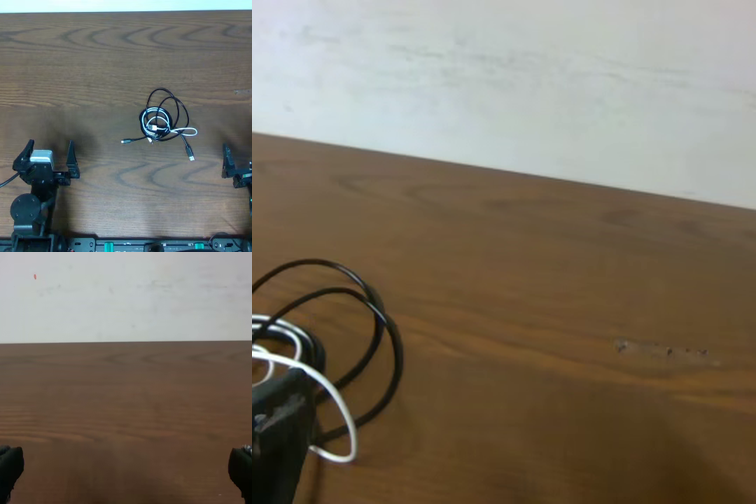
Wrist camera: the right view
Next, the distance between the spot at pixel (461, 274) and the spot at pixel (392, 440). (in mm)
~169mm.
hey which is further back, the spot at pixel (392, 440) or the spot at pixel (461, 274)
The spot at pixel (461, 274).
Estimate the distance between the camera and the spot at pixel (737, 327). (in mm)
~368mm.
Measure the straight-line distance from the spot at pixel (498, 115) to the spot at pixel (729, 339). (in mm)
~379mm.
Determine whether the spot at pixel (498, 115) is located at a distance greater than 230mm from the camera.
Yes.
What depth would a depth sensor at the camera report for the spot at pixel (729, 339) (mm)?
~356mm.
